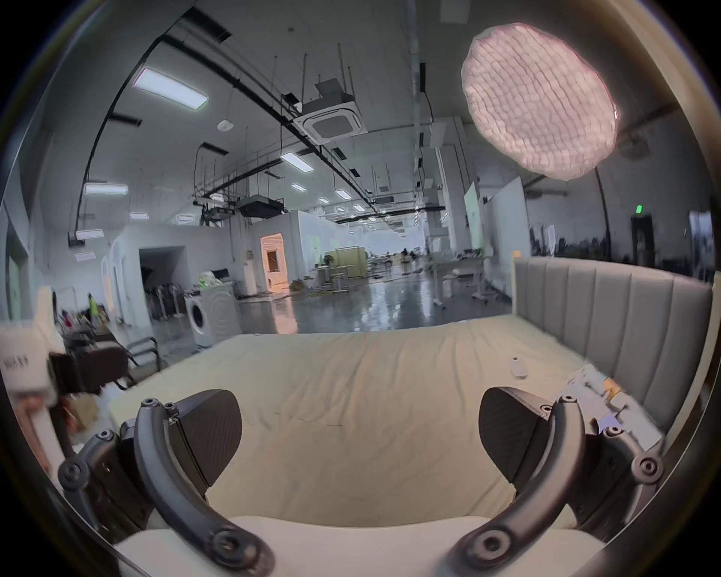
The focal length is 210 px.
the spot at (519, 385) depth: 50.4 centimetres
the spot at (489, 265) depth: 396.4 centimetres
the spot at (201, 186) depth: 597.3 centimetres
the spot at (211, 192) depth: 506.8 centimetres
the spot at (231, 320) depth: 270.7 centimetres
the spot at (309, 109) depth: 252.4 centimetres
